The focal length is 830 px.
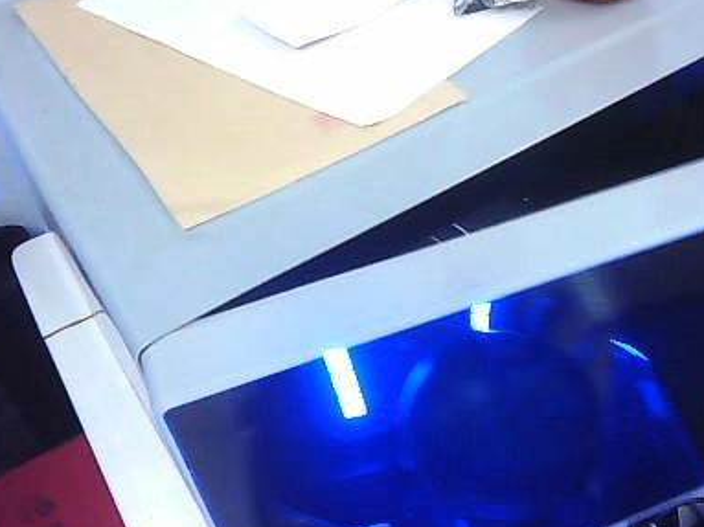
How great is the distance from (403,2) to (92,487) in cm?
52.5

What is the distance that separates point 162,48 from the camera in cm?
43.4

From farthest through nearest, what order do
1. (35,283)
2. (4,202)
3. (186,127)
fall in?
(4,202) > (35,283) > (186,127)

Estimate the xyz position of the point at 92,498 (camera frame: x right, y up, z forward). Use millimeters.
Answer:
(-220, -201, 753)

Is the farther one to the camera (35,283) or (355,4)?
(35,283)

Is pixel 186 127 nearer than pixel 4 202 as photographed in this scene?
Yes

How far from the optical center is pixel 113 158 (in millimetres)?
379

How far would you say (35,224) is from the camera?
974mm

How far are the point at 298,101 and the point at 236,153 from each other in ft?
0.139

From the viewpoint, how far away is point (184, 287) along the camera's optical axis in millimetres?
321

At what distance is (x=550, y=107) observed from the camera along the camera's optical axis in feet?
1.221

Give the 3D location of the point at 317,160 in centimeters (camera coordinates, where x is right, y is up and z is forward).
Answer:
(-1.5, 4.4, 36.1)

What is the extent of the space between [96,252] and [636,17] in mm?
285

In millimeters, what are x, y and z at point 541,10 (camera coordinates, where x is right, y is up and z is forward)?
(99, 134, 428)

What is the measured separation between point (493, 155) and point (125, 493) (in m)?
0.369

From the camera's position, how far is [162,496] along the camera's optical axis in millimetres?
577

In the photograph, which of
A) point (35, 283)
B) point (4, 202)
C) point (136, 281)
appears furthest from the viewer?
point (4, 202)

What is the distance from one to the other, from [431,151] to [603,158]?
96 mm

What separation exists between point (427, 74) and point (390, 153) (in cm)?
5.8

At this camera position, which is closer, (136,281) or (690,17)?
(136,281)

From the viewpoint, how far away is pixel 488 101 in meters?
0.378

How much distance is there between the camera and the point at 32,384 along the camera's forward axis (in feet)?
3.254

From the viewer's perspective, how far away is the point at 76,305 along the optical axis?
27.78 inches
